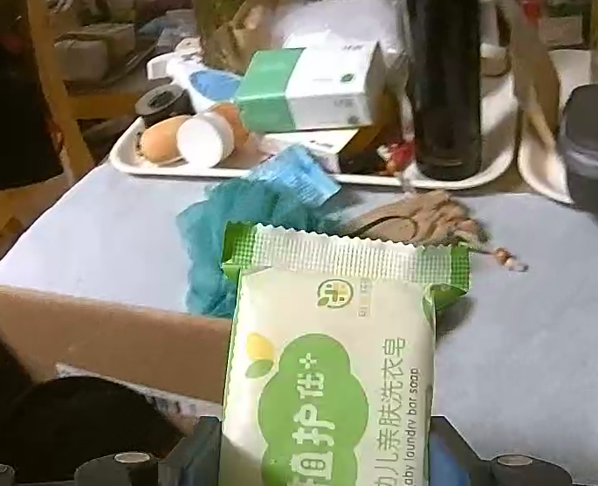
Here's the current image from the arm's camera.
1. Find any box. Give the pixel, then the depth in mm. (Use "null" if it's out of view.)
(89, 333), 316 mm
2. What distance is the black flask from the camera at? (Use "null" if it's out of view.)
approx. 518 mm
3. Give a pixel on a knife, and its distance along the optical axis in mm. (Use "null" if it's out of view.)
null
